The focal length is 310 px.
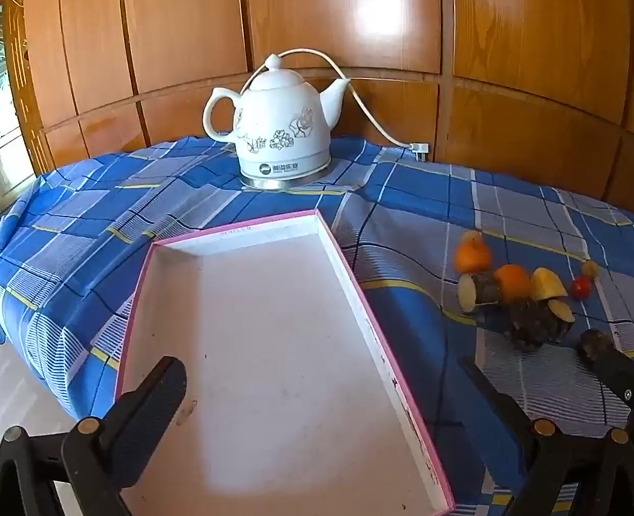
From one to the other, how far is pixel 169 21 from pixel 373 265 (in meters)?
0.73

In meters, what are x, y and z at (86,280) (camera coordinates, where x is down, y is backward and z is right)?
(0.026, -0.310, -0.286)

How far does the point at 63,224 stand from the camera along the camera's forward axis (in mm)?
458

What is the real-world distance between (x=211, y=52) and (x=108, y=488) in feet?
2.44

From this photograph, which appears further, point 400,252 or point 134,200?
point 134,200

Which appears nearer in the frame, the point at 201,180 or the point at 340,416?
the point at 340,416

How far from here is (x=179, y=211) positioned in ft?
1.33

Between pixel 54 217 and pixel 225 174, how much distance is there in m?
0.41

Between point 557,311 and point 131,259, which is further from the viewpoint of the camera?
point 131,259

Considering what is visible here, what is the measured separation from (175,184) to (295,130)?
0.727 ft

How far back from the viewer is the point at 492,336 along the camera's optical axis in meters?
0.23

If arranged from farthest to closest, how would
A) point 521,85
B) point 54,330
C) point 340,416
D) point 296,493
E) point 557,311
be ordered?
1. point 521,85
2. point 54,330
3. point 557,311
4. point 340,416
5. point 296,493

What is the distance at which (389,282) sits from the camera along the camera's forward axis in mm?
262

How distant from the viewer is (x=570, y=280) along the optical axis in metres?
0.28

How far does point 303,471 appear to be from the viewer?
0.512 feet

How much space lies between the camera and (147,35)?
1.815 feet

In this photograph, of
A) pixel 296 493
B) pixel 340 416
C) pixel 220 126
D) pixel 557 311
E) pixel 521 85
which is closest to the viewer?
pixel 296 493

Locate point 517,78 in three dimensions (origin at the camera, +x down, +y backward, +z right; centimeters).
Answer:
(-31.7, -39.6, 35.2)

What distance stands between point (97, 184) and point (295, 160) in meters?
0.51

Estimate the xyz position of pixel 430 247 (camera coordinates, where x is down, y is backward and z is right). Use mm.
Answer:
(-12, -329, 125)

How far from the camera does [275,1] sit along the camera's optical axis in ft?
1.48

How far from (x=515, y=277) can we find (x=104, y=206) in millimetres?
640

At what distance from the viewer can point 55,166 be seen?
1010 mm
